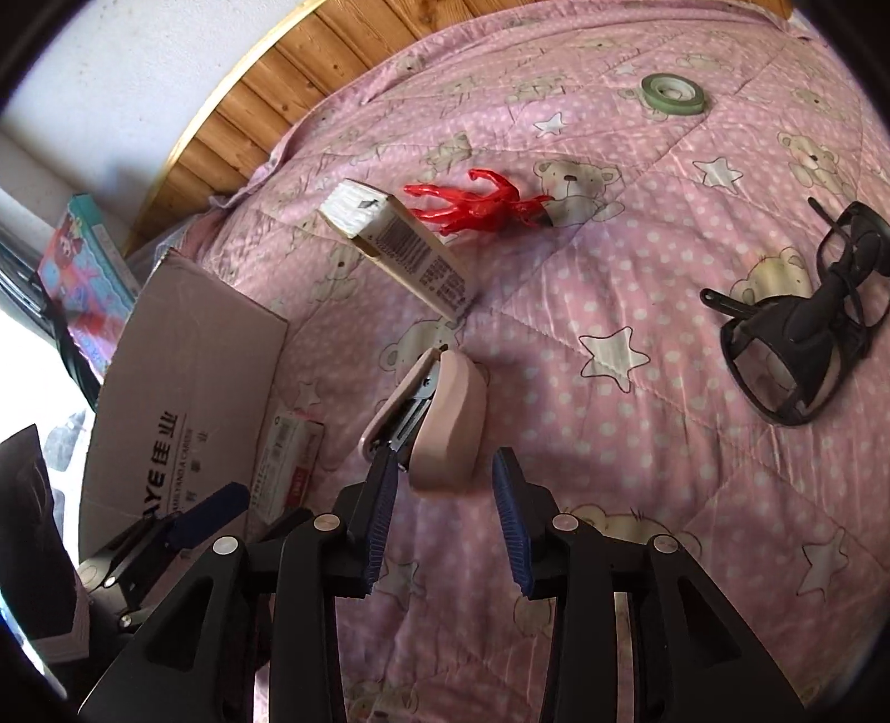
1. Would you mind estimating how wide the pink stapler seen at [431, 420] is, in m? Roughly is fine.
0.04m
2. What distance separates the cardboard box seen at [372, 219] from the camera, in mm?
114mm
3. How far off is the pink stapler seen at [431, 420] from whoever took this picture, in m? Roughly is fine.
0.13m
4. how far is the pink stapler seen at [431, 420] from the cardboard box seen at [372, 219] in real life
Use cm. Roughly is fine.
8cm
